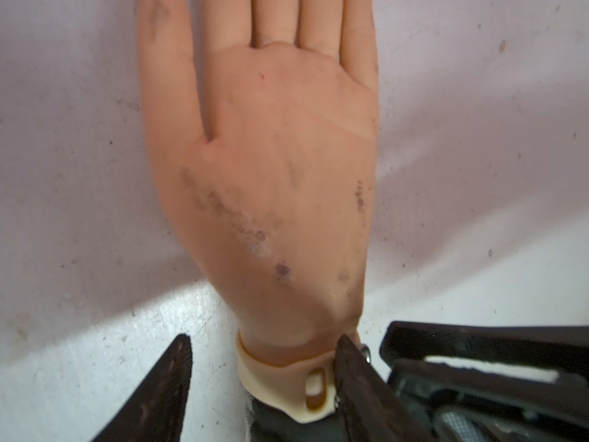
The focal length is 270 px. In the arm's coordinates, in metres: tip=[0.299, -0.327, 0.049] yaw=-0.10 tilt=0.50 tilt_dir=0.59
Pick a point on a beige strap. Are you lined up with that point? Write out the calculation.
Beige strap: pixel (306, 375)
Where the gripper would land: (228, 301)
Error right in the picture ≈ 0.015 m
Error up in the picture ≈ -0.006 m
Picture right, in the arm's axes = (cos(yaw), sin(yaw)) = (cos(-0.10), sin(-0.10)) = (0.995, -0.100)
Picture up, in the arm's axes = (-sin(yaw), cos(yaw)) = (0.100, 0.995)
Move = error right × picture right + error up × picture up = 0.015 × (0.995, -0.100) + (-0.006) × (0.100, 0.995) = (0.014, -0.007) m
New position = tip + move = (0.299, -0.327) + (0.014, -0.007) = (0.313, -0.334) m
Distance to move = √(0.014² + (-0.007)²) = 0.016 m
Lined up (within 0.02 m)? 0.016 < 0.02, so yes
